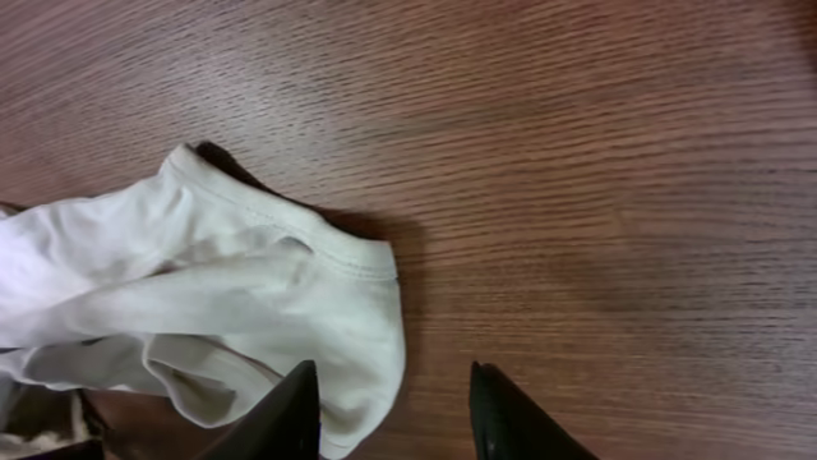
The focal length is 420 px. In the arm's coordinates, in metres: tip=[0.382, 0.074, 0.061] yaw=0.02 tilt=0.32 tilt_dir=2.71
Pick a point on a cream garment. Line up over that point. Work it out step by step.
Cream garment: at (185, 267)
Where the gripper would land: (458, 267)
Offset right in the image ~ -0.137 m
Offset up in the image ~ -0.018 m
Image right, in the arm's axes = (cos(yaw), sin(yaw)) = (cos(0.02), sin(0.02)) = (1.000, 0.020)
Image up, in the arm's axes = (-sin(yaw), cos(yaw)) = (-0.020, 1.000)
Move = offset right * image right + offset up * image up = -0.137 * (1.000, 0.020) + (-0.018) * (-0.020, 1.000) = (-0.137, -0.021) m
New position = tip + move = (0.382, 0.074) + (-0.137, -0.021) = (0.245, 0.053) m
Distance to move = sqrt((-0.137)**2 + (-0.021)**2) = 0.139 m
Already lined up (within 0.02 m)? 0.139 >= 0.02, so no
